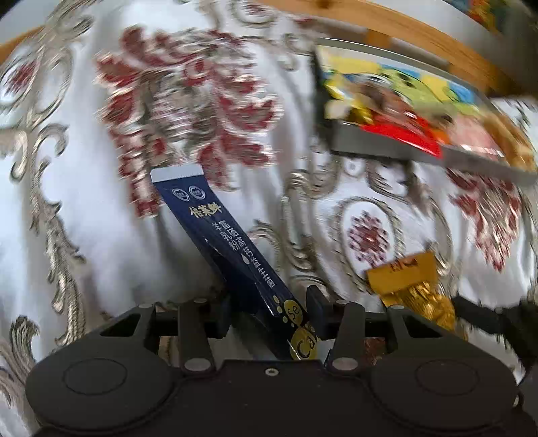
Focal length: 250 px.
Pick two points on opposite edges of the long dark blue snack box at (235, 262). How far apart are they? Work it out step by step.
True size ~ 2.5 cm
Endpoints: (220, 274), (256, 248)
Apparent size = sqrt((256 - 220)**2 + (274 - 248)**2) = 44 px
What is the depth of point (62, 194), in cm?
12.0
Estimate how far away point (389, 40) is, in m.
0.310
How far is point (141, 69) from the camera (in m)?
0.140
